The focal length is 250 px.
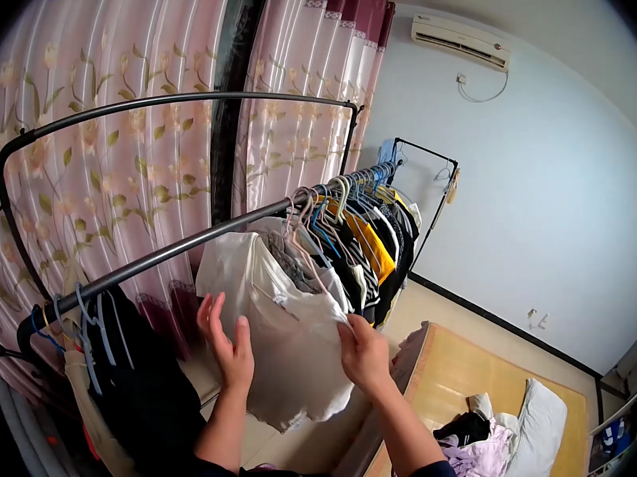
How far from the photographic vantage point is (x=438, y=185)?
1777 mm

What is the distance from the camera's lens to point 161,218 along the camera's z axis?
0.81 m

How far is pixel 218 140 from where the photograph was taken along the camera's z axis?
3.391 feet

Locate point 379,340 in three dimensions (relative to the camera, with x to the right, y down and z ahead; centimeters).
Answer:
(8.4, 14.2, 31.2)

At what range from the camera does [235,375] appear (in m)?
0.30

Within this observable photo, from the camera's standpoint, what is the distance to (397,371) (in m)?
1.10

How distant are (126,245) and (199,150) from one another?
1.509ft

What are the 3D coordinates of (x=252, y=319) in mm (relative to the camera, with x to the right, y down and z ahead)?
(-137, 169, 479)

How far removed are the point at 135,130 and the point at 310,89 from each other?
953 mm

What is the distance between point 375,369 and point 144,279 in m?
0.98

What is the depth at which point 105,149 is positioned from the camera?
1.699 ft

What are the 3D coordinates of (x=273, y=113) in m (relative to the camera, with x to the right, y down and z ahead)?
(-0.202, -0.560, 0.982)

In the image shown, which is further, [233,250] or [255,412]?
[255,412]

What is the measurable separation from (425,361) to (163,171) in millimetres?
1400

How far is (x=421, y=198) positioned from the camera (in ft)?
6.38

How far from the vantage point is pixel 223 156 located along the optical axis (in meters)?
1.05

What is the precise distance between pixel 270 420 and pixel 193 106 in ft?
3.56

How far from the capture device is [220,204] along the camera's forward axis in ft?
3.85

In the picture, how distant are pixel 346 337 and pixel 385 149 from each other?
1.84 m
